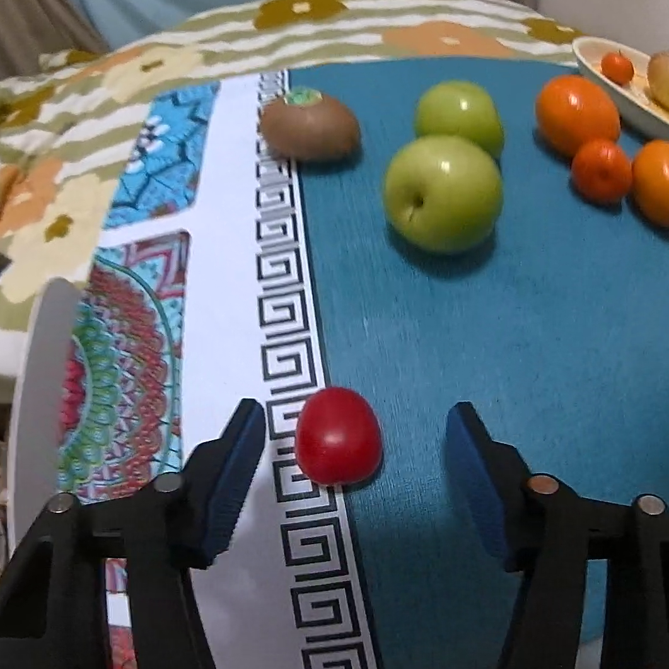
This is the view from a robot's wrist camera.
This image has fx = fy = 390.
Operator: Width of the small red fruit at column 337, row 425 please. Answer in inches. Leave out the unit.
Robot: 1.1
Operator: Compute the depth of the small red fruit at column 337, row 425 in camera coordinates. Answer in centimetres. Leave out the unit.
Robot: 12.2
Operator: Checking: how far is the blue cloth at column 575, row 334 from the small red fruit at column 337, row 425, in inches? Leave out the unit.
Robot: 4.6
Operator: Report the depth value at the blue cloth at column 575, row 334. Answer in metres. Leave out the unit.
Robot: 0.158
